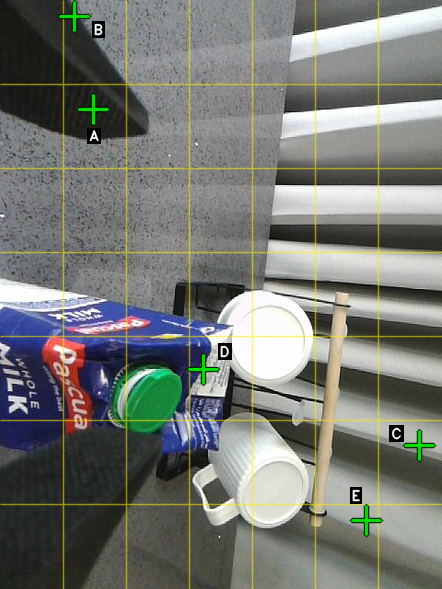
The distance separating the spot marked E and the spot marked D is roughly 18.5 inches.
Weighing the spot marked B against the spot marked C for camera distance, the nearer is the spot marked B.
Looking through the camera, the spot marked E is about 22.8 inches away.
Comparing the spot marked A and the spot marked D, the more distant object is the spot marked D.
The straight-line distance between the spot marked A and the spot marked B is 0.8 inches.
